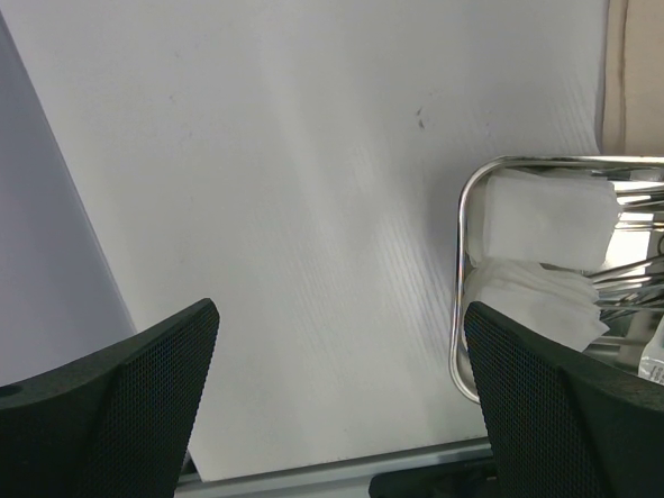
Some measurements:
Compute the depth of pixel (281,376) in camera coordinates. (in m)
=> Around 0.363 meters.
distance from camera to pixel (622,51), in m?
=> The depth is 0.252 meters.
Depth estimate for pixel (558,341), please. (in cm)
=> About 26.6 centimeters.
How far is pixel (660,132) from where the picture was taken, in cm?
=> Close to 25.3 centimeters.
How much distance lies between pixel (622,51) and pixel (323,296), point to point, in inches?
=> Just about 9.9 inches.
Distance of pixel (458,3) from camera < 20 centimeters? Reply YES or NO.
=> NO
